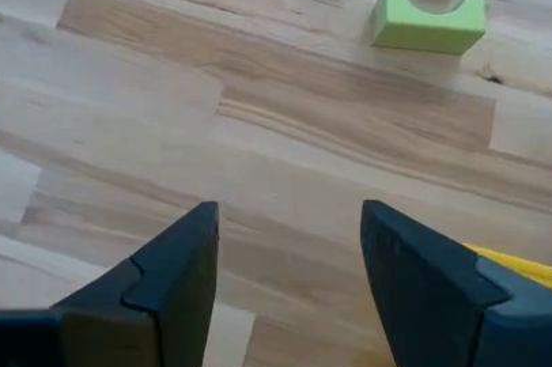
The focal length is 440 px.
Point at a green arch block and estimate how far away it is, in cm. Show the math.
Position in the image: (409, 27)
Endpoints: (373, 13), (485, 25)
Apparent size = √((485 − 373)² + (25 − 13)²) = 113 px
Actual size ≈ 6.7 cm
Distance = focal length × actual size ÷ apparent size = 440 × 6.7 ÷ 113 = 26.1 cm
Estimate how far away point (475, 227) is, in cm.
26.3
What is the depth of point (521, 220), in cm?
26.5
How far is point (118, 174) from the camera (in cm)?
26.7
